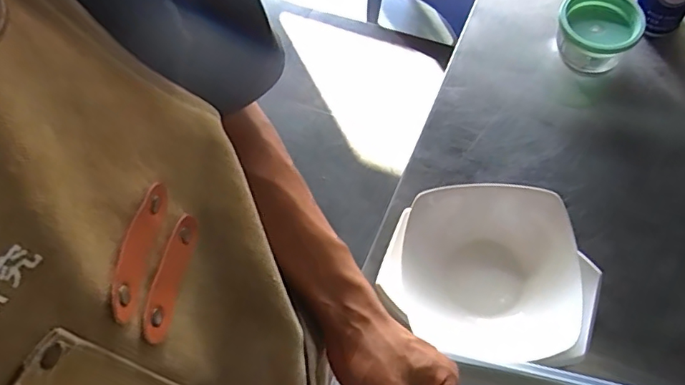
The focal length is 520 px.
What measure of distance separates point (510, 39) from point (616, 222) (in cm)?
28.1

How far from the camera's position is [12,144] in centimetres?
18.2

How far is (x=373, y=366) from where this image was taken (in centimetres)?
38.0

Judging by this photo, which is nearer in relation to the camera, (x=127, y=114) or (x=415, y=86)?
(x=127, y=114)

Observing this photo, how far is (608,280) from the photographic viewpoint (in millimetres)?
559

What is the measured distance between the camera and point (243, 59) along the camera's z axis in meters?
0.356

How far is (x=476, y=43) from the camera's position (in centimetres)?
68.6

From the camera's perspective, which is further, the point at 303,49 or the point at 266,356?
the point at 303,49

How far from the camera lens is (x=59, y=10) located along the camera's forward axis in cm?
20.1

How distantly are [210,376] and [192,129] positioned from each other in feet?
0.437

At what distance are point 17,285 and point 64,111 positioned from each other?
62mm

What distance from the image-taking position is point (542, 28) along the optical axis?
67.6 cm

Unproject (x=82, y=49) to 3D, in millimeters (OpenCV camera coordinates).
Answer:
(-99, -56, 213)

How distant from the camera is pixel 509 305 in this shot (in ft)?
1.694

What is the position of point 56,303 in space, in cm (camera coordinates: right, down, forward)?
(-10.3, 4.0, 20.9)

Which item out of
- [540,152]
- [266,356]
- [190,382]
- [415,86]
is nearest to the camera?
[190,382]

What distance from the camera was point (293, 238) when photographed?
395 mm

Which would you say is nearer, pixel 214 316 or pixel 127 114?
pixel 127 114

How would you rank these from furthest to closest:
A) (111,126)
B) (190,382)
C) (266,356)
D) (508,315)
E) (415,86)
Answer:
(415,86) → (508,315) → (266,356) → (190,382) → (111,126)

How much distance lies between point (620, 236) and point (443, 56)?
1.222m

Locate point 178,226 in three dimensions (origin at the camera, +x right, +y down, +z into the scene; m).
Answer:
(-0.081, 0.017, 0.281)

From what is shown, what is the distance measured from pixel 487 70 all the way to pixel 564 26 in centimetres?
11.1

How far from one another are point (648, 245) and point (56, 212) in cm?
56.7
